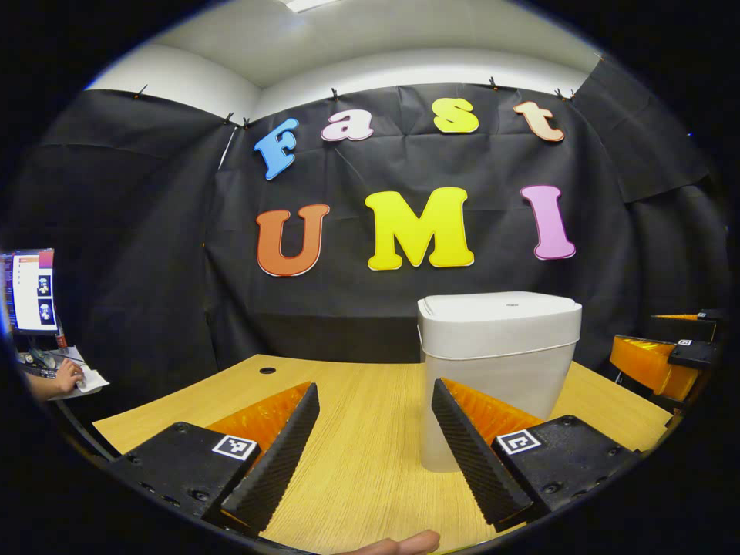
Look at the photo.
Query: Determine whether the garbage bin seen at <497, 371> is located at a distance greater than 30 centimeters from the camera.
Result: Nope.
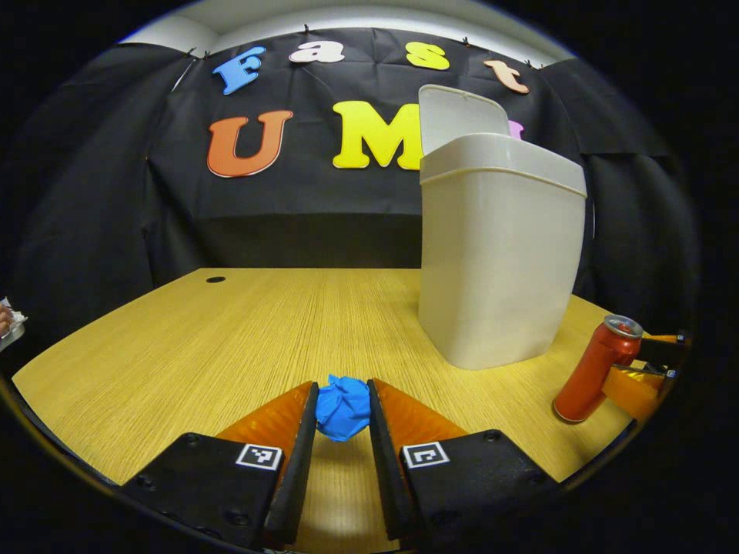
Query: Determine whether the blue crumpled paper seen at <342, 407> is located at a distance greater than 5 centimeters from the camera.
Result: Yep.
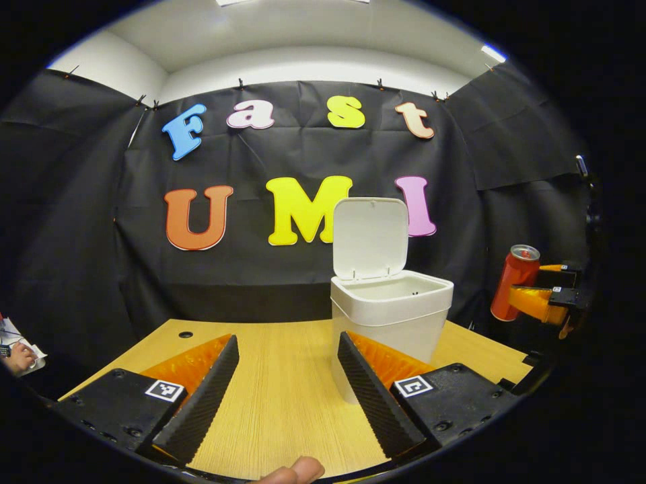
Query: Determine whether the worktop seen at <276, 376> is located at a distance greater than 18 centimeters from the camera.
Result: Yep.
